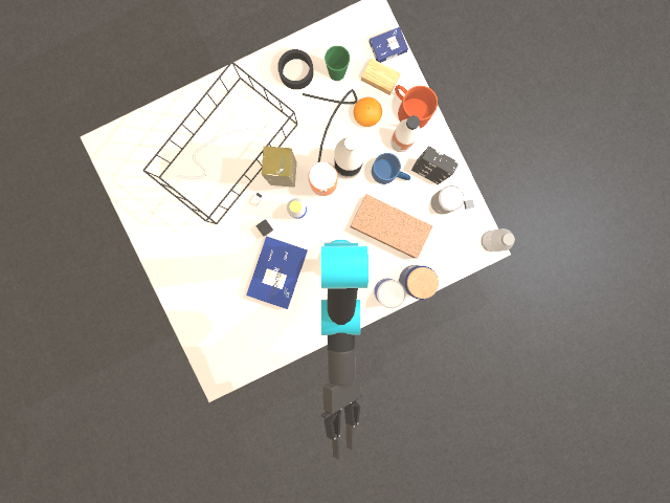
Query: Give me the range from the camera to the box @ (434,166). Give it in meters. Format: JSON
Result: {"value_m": 1.35}
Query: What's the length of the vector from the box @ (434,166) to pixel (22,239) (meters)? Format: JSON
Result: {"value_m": 1.80}
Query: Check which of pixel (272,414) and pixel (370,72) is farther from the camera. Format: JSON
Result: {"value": "pixel (272,414)"}
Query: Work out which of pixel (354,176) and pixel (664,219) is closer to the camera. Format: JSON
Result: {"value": "pixel (354,176)"}
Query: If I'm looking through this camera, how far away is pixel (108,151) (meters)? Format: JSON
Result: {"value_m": 1.53}
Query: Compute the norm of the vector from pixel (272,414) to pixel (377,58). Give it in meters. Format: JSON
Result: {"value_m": 1.48}
